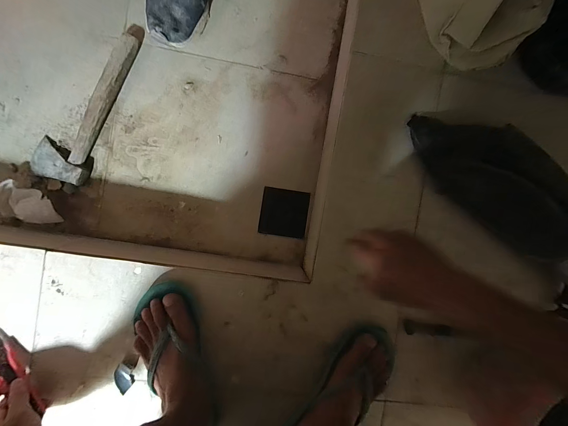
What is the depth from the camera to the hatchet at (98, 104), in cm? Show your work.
Opposite edges: (133, 24), (70, 185)
Actual span parallel to the image plane ≈ 33.2 cm
Span in pixels = sqrt((133 - 70)^2 + (185 - 24)^2) = 173 px
Focal length ≈ 270 px
Distance from the camera = focal length * actual span / span in pixels = 270 * 33.2 / 173 = 51.8 cm
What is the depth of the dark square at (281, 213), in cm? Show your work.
Opposite edges: (260, 210), (307, 217)
Actual span parallel to the image plane ≈ 10.3 cm
Span in pixels = sqrt((307 - 260)^2 + (217 - 210)^2) = 48 px
Distance from the camera = focal length * actual span / span in pixels = 270 * 10.3 / 48 = 57.9 cm
